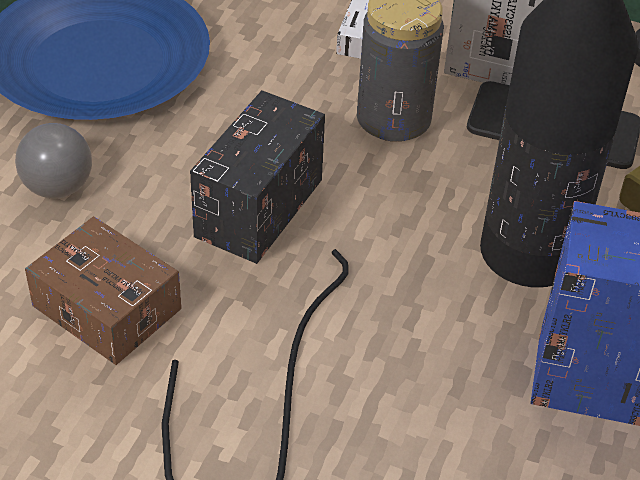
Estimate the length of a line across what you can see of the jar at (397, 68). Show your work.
Physical size ≈ 7.1 cm
Endpoints: (360, 66), (437, 72)
Size in the image = √((437 - 360)² + (72 - 66)²) = 77 px
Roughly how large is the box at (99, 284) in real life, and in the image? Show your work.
Physical size ≈ 10.8 cm
Endpoints: (50, 249), (159, 327)
Size in the image = √((159 - 50)² + (327 - 249)²) = 134 px
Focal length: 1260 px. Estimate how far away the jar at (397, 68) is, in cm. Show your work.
Depth = focal length × physical size / size in the image = 1260 × 7.1 / 77 = 116.2 cm
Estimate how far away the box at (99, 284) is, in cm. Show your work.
Depth = focal length × physical size / size in the image = 1260 × 10.8 / 134 = 101.6 cm
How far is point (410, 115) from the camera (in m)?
1.17
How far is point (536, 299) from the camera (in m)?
1.07
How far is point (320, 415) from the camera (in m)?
0.98
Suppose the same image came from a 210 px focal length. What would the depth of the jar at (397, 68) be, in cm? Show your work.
Depth = focal length × physical size / size in the image = 210 × 7.1 / 77 = 19.4 cm
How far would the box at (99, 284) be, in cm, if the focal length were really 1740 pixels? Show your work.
Depth = focal length × physical size / size in the image = 1740 × 10.8 / 134 = 140.2 cm
